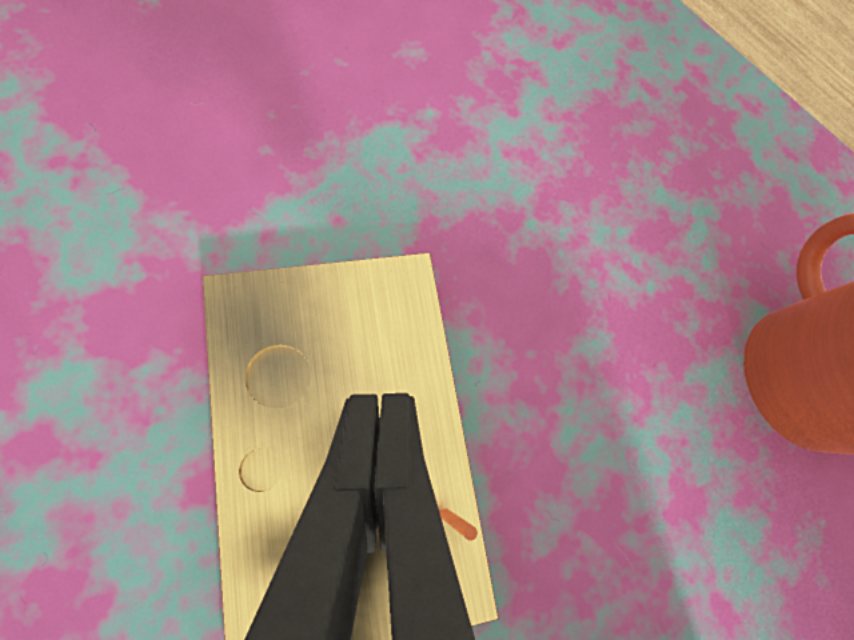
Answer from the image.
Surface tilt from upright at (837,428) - 3°
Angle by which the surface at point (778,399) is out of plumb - 3°
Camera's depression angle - 72°
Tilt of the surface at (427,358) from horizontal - 0°
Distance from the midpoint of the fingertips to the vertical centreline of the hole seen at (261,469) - 45 millimetres
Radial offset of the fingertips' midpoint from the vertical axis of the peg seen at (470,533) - 44 millimetres
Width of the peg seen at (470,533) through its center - 4 millimetres
